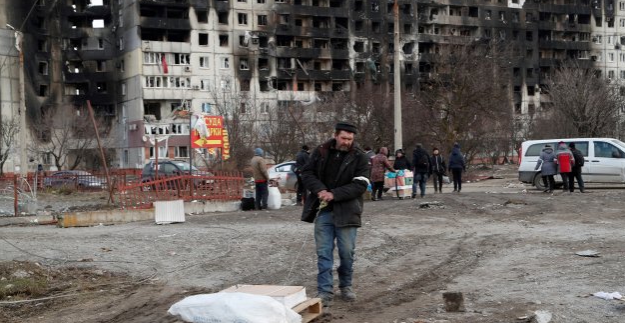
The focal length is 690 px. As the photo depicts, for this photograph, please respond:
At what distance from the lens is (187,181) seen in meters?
20.8

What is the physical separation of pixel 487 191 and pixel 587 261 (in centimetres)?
1775

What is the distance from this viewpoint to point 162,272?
9.91 metres

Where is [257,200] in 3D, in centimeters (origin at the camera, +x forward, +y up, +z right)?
(2085, -118, -168)

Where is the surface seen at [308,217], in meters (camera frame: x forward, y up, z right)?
(7.66, -0.62, -0.05)

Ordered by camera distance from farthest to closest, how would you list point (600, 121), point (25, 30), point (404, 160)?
1. point (25, 30)
2. point (600, 121)
3. point (404, 160)

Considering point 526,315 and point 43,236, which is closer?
point 526,315

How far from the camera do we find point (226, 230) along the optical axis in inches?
590

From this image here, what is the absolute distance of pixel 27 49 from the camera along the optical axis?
3116 inches

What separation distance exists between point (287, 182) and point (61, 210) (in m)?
12.0

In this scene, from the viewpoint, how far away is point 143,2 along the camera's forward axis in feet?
251

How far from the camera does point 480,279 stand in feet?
28.4

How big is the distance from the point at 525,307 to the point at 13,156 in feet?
244

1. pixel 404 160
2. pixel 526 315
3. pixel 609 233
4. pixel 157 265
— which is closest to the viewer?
pixel 526 315

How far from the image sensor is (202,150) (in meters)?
52.9

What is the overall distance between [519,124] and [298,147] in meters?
32.2

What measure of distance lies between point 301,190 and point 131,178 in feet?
26.6

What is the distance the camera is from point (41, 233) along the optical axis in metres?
15.4

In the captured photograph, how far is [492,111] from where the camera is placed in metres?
43.9

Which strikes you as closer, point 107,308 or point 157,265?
point 107,308

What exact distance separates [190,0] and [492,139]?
37.9 m

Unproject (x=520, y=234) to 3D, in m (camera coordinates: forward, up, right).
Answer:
(13.19, -1.40, 3.99)

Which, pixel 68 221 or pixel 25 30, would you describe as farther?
pixel 25 30
